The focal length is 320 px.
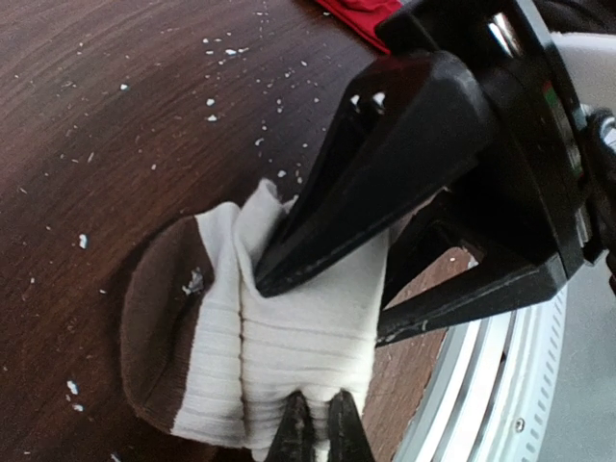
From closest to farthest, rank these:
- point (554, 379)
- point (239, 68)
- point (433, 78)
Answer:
point (433, 78) → point (239, 68) → point (554, 379)

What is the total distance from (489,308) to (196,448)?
10.7 cm

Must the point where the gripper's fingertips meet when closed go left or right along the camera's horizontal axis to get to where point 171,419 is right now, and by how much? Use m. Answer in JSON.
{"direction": "left", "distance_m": 0.042}

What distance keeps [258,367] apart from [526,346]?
0.636 ft

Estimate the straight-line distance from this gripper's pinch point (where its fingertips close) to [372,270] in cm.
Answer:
4.6

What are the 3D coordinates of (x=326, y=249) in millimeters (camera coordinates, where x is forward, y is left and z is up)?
(81, -2, -2)

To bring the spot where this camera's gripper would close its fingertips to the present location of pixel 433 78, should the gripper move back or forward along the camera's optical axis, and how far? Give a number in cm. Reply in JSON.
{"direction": "back", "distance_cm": 4.1}

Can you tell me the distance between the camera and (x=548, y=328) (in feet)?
0.676

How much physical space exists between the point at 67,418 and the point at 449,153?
5.22 inches

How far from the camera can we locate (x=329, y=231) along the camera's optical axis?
77 millimetres

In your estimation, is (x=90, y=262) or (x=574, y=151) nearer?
(x=574, y=151)

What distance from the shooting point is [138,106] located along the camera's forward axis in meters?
0.117

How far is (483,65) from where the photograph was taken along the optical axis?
0.220ft

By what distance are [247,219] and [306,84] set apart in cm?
10.2

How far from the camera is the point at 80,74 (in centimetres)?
10.7

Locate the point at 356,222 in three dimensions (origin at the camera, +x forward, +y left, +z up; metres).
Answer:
(0.074, -0.009, 0.004)

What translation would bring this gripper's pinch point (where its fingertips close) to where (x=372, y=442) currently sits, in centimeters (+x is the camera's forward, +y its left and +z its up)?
(2.6, -2.3, -3.5)

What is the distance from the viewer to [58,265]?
0.284 feet

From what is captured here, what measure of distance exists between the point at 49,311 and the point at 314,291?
9.0 centimetres

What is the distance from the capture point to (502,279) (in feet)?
0.276

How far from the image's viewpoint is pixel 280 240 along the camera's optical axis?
0.311ft

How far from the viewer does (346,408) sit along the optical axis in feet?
0.263

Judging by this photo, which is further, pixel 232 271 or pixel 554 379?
pixel 554 379

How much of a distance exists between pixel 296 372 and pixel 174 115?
114mm

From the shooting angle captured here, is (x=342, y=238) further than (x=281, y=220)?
No

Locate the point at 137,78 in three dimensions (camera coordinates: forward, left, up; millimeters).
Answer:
(120, 82, 74)

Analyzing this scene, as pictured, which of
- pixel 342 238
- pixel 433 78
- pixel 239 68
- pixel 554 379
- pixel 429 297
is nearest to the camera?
pixel 433 78
